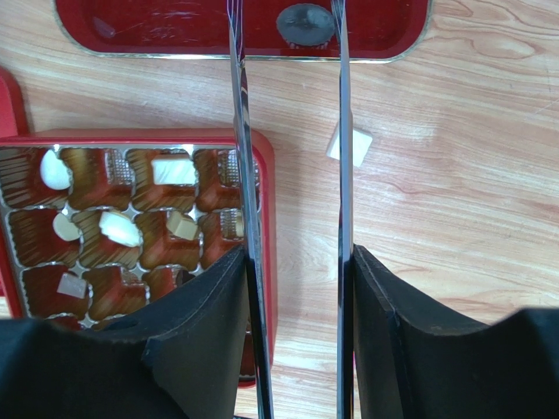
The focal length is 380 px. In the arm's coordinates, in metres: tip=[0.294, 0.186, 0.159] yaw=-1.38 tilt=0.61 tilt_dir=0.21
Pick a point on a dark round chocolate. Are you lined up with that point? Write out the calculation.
Dark round chocolate: at (304, 19)
Where the gripper would land, going straight down: (301, 180)
Gap right in the image ≈ 0.003 m
Gap up in the image ≈ 0.108 m
Image right, in the arm's axes = (cos(yaw), sin(yaw)) = (cos(-1.38), sin(-1.38)) = (0.190, -0.982)
Image up, in the arm's axes = (-sin(yaw), cos(yaw)) = (0.982, 0.190)
Move = gap right · image right + gap up · image up = 0.003 · (0.190, -0.982) + 0.108 · (0.982, 0.190) = (0.107, 0.018) m
Target = tip + move = (0.294, 0.186) + (0.107, 0.018) = (0.401, 0.204) m
Length of the move = √(0.107² + 0.018²) = 0.109 m
Lined up (within 0.02 m)? 0.109 ≥ 0.02, so no
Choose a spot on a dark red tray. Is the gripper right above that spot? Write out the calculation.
Dark red tray: at (141, 28)
Where the gripper would land, going straight down: (301, 180)
Gap right in the image ≈ -0.108 m
Gap up in the image ≈ 0.109 m
Image right, in the arm's axes = (cos(yaw), sin(yaw)) = (cos(-1.38), sin(-1.38)) = (0.190, -0.982)
Image up, in the arm's axes = (-sin(yaw), cos(yaw)) = (0.982, 0.190)
Move = gap right · image right + gap up · image up = -0.108 · (0.190, -0.982) + 0.109 · (0.982, 0.190) = (0.087, 0.127) m
Target = tip + move = (0.294, 0.186) + (0.087, 0.127) = (0.381, 0.313) m
Length of the move = √(0.087² + 0.127²) = 0.154 m
Lined up (within 0.02 m)? 0.154 ≥ 0.02, so no
